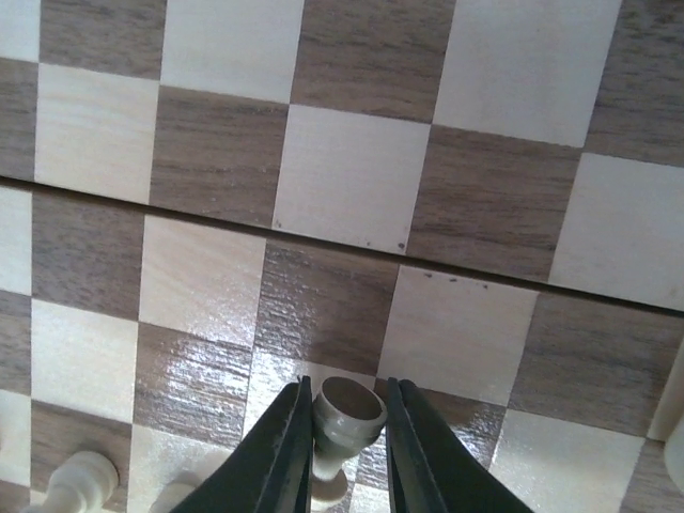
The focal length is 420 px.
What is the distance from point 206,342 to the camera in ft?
0.340

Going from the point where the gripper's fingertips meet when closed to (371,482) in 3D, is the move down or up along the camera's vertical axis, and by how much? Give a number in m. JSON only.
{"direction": "down", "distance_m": 0.023}

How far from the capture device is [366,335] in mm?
97

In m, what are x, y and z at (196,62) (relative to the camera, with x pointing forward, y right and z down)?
(0.091, -0.031, -0.043)

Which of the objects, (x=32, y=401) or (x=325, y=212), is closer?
(x=325, y=212)

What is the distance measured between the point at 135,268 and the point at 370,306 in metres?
0.058

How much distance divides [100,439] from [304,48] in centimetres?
11.4

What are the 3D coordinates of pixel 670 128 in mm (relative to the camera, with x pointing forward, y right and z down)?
(81, 65, -25)

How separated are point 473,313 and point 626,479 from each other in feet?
0.173

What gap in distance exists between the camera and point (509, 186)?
87 millimetres

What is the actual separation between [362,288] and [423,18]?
57 millimetres

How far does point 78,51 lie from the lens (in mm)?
95

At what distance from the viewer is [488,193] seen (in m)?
0.087

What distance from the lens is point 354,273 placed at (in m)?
0.095

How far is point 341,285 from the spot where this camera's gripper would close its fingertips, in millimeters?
27

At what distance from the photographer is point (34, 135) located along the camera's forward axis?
0.100m

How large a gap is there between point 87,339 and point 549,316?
0.113 m

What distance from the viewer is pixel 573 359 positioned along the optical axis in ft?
0.299

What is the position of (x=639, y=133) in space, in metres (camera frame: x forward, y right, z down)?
(0.081, 0.060, -0.025)

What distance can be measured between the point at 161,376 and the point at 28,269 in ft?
0.145

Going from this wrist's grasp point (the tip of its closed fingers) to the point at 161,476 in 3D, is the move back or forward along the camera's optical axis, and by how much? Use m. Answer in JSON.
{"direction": "forward", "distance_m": 0.018}

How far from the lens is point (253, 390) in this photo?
10.4 centimetres

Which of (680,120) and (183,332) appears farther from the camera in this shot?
(183,332)

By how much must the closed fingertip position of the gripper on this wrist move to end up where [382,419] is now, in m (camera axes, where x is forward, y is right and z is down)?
(-0.008, 0.007, 0.001)

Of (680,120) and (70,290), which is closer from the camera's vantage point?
(680,120)
